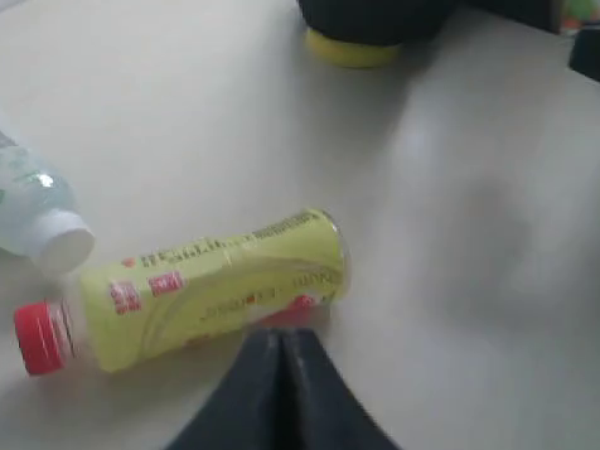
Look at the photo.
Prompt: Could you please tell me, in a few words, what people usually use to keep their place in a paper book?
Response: A bookmark

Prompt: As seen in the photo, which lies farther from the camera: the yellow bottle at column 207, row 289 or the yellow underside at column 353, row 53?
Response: My answer is the yellow underside.

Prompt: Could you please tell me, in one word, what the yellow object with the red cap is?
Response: Bottle

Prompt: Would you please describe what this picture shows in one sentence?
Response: A yellow bottle with a red cap lies on a pale surface beside a clear bottle with a white cap, with a dark object with a yellow base behind them and dark gripper parts at the edges.

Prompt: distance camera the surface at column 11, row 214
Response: 396 mm or so.

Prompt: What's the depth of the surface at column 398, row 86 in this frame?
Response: 625 mm or so.

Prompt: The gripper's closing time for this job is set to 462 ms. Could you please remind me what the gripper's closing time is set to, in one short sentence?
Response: The closing time is set to 462 ms.

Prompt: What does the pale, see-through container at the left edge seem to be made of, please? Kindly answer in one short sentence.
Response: It seems to be made of clear plastic.

